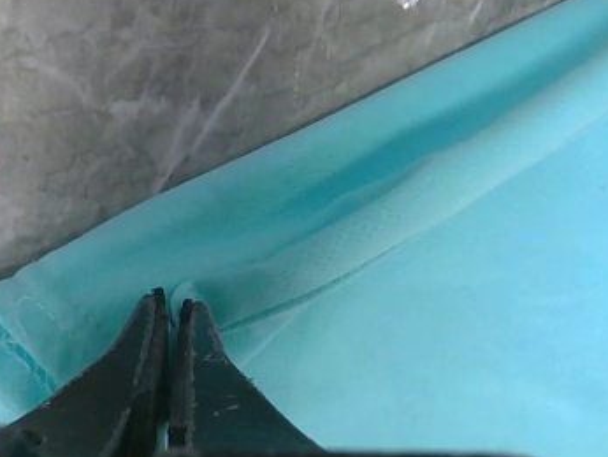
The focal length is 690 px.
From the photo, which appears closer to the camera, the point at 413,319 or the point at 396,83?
the point at 396,83

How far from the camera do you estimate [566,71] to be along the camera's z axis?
0.184m

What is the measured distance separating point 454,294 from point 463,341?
0.061ft

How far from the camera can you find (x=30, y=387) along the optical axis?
16.0 centimetres

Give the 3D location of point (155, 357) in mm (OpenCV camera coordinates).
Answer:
(-23, 20, 106)

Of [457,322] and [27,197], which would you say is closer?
[27,197]

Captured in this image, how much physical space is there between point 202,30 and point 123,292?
6.4 cm

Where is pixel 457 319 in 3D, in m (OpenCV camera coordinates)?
(0.046, 0.027, 0.216)

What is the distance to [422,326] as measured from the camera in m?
0.213

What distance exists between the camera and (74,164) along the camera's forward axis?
153 mm

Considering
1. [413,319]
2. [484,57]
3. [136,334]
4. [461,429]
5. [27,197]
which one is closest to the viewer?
[136,334]

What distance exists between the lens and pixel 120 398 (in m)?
0.088

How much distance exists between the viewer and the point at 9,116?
0.471 ft

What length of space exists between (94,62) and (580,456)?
0.221 metres

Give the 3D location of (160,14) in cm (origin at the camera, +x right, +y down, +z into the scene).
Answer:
(-3.1, -4.6, 14.6)

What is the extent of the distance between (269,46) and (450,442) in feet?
0.489

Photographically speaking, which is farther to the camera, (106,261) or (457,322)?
(457,322)

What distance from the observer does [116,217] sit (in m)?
0.161

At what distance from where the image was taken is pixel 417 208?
0.617 feet

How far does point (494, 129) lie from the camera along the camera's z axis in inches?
7.30

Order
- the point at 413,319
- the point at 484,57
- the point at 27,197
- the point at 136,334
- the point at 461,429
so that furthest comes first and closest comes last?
the point at 461,429
the point at 413,319
the point at 484,57
the point at 27,197
the point at 136,334

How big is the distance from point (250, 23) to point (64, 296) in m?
0.077

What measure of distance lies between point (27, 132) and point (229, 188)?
1.94 inches
